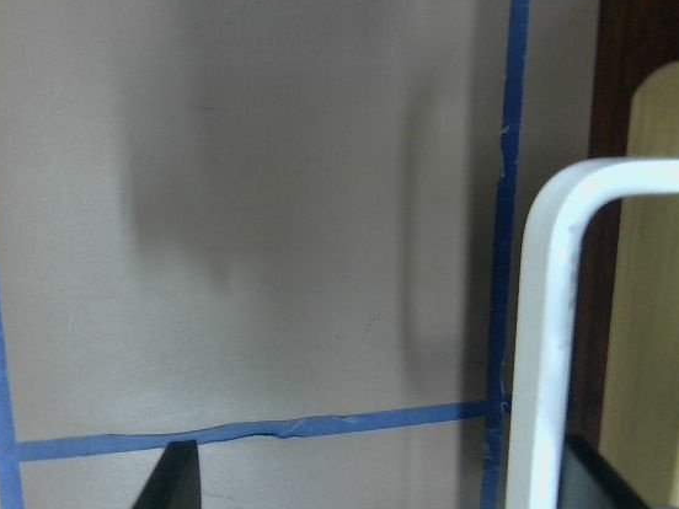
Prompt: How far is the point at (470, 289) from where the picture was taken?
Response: Roughly 294 mm from the viewpoint.

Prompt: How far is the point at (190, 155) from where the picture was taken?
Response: Roughly 249 mm from the viewpoint.

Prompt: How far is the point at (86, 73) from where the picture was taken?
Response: Roughly 232 mm from the viewpoint.

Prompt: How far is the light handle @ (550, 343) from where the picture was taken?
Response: Roughly 170 mm from the viewpoint.

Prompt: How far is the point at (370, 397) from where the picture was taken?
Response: Roughly 295 mm from the viewpoint.

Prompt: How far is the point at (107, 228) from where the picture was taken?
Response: Roughly 247 mm from the viewpoint.

